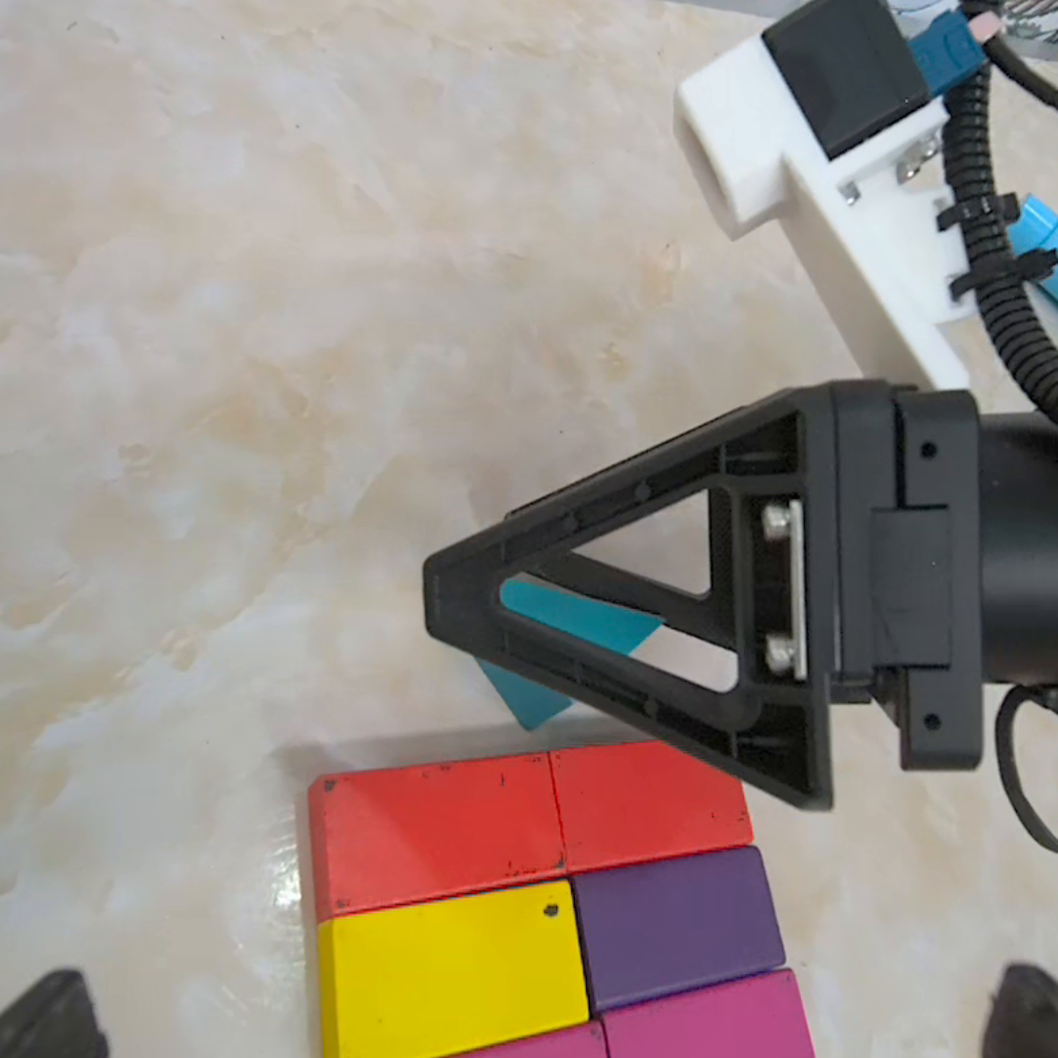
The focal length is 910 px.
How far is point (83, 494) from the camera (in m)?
0.230
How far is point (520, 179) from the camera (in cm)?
35.0
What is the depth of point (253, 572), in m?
0.240
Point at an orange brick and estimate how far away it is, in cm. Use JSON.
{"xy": [421, 830], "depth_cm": 21.7}
